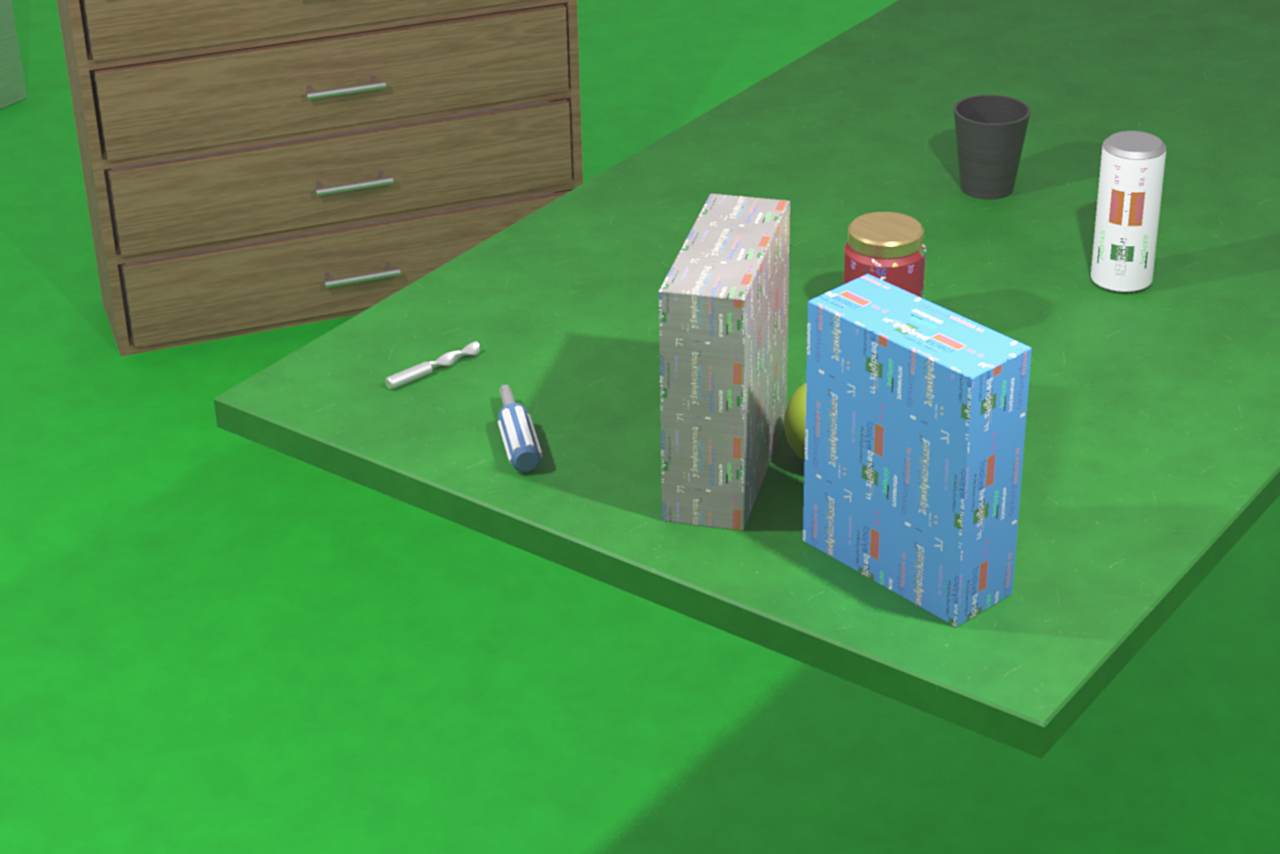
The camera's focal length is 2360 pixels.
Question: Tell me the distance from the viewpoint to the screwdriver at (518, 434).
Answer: 1.82 m

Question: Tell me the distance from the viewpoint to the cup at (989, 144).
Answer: 2.18 m

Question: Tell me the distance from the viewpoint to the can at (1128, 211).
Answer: 2.01 m

